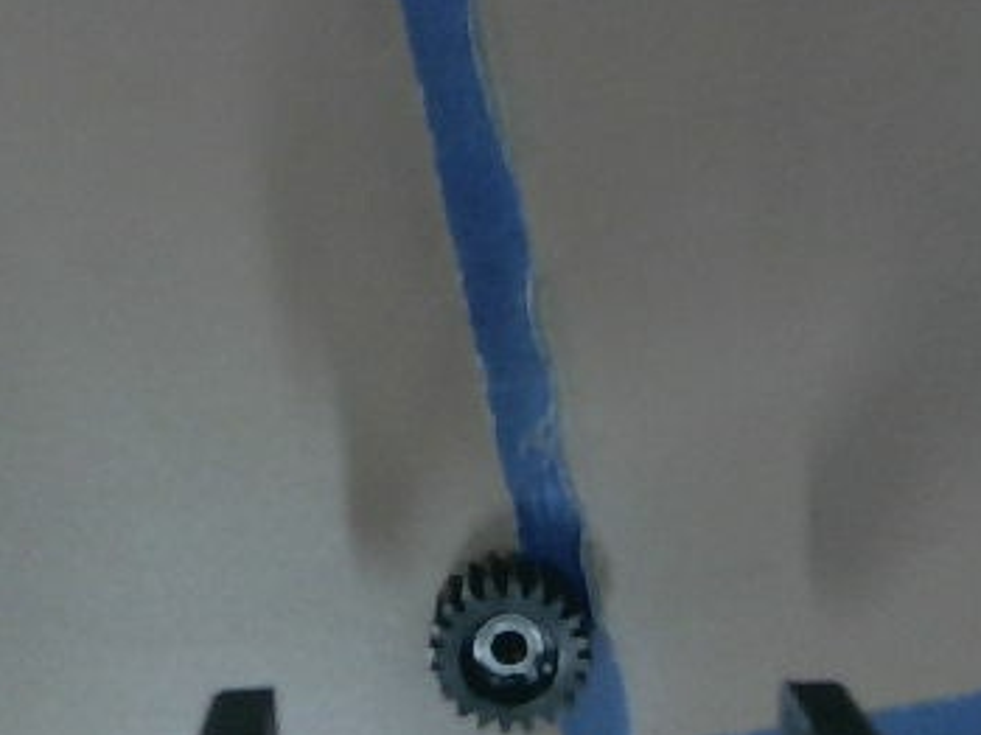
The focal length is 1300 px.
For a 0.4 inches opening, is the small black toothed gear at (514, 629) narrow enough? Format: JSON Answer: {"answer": false}
